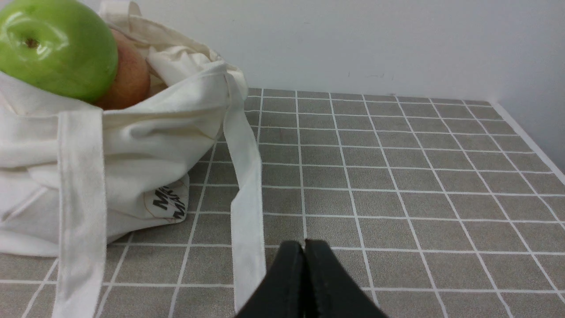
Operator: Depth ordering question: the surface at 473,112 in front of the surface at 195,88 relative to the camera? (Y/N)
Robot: N
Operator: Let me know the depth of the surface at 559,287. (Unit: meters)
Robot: Approx. 0.297 m
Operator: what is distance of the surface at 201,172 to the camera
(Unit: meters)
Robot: Approx. 0.371 m
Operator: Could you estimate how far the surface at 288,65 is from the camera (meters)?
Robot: Approx. 0.526 m
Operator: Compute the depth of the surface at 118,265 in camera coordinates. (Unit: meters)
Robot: Approx. 0.279 m
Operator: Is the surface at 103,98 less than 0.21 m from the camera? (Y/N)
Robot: N
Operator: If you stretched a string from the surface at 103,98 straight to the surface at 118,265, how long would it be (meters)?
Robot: Approx. 0.124 m
